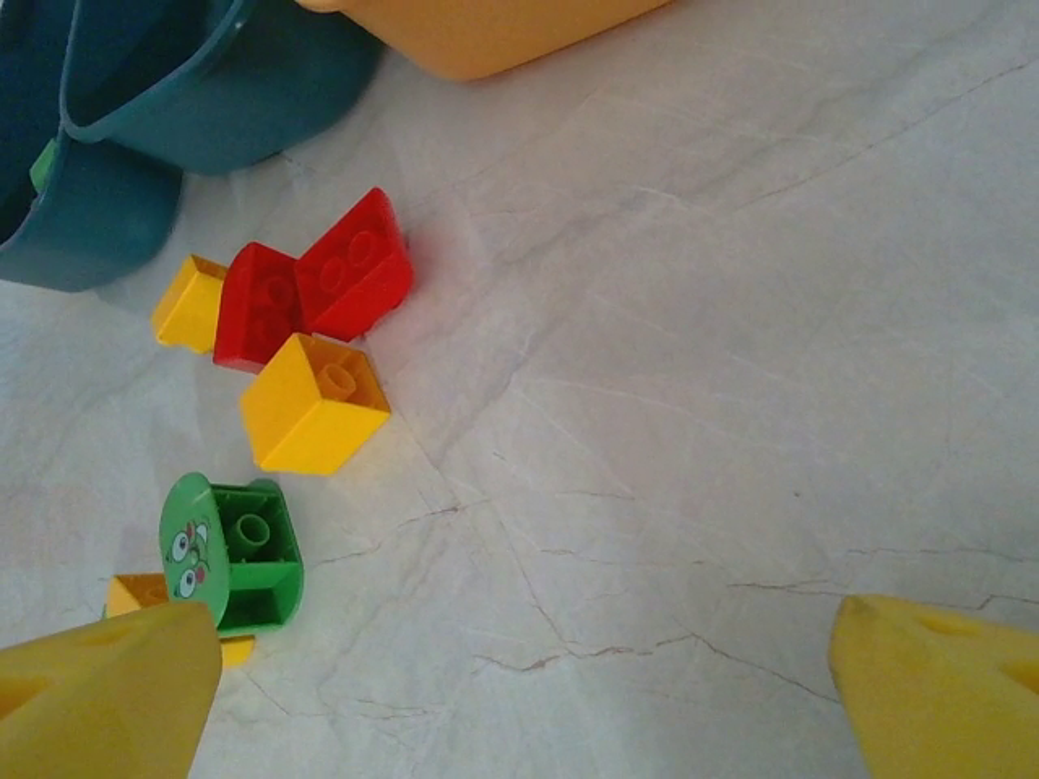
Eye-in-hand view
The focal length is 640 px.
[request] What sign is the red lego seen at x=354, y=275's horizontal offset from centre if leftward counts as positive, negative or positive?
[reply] positive
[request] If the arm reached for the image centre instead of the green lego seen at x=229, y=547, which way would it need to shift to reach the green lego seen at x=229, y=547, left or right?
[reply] left
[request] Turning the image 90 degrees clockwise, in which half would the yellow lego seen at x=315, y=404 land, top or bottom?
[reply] top
